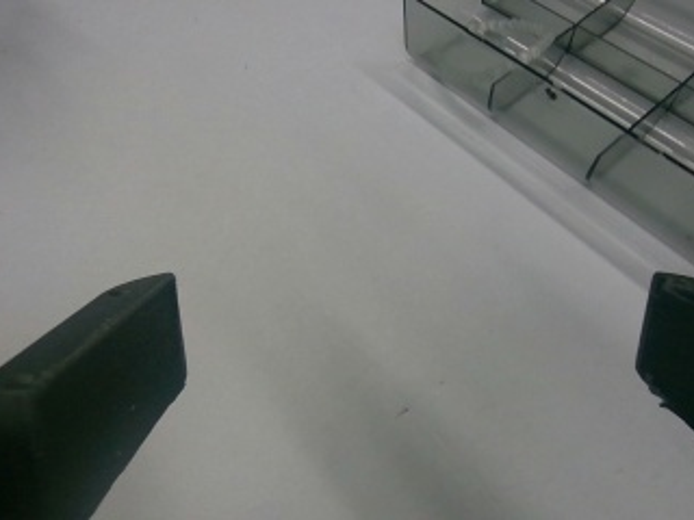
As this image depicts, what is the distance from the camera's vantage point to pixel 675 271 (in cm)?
18.9

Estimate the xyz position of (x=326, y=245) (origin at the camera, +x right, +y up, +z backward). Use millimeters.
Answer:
(-9, 6, -215)

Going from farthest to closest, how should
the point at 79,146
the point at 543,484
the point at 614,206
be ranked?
the point at 79,146 → the point at 614,206 → the point at 543,484

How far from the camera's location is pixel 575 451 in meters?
0.16

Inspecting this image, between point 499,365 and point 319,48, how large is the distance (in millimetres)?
207

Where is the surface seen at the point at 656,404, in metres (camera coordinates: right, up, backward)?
(0.113, -0.053, -0.167)

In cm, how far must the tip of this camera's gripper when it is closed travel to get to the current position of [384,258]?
9.6

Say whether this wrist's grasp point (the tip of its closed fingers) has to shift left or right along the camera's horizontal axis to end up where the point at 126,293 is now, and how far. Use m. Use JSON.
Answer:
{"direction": "left", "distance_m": 0.051}

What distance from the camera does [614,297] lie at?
0.19 meters

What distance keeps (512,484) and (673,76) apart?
223 mm

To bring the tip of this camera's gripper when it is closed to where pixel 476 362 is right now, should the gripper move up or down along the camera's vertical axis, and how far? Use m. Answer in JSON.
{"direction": "down", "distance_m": 0.034}

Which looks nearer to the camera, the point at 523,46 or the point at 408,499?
the point at 408,499

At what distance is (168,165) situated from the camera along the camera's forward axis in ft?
0.81

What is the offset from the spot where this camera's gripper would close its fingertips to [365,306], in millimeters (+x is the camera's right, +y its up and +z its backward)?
(-6, -13, -87)

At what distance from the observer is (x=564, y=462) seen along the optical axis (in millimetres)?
162

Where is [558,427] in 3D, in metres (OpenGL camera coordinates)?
(0.077, -0.061, -0.168)

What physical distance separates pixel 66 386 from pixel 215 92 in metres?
0.24

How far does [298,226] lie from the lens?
221 millimetres

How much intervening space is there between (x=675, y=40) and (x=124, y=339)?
0.31m

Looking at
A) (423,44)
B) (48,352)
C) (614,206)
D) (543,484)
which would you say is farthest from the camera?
(423,44)

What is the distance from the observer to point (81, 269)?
0.732 ft

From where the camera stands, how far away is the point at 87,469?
0.212 feet

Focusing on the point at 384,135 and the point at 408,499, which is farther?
the point at 384,135

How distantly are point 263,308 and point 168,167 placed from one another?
0.324 feet

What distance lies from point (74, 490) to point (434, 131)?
0.22 meters

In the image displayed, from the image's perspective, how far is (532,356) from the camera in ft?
0.59

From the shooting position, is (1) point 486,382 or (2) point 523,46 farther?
(2) point 523,46
